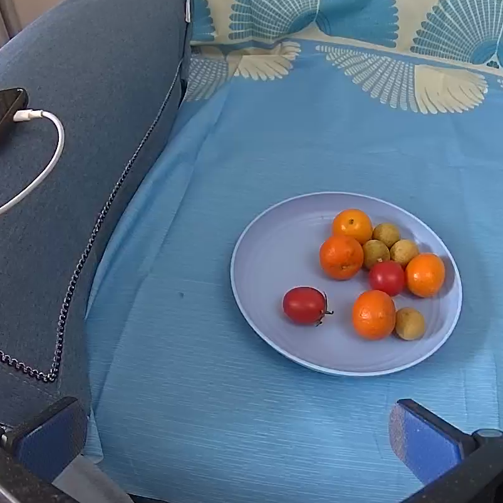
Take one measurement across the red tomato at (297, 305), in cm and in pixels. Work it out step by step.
Actual size: about 3.4 cm
Opposite edges: (282, 305), (326, 305)
Apparent size = 326 - 282 = 44 px
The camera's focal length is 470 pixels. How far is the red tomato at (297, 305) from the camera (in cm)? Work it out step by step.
Distance from the camera = focal length * actual size / apparent size = 470 * 3.4 / 44 = 36.3 cm
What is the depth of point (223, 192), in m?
0.475
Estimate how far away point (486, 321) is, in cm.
36.7
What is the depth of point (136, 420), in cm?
33.3
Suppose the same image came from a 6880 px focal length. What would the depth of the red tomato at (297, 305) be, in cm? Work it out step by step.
Distance from the camera = focal length * actual size / apparent size = 6880 * 3.4 / 44 = 531.6 cm
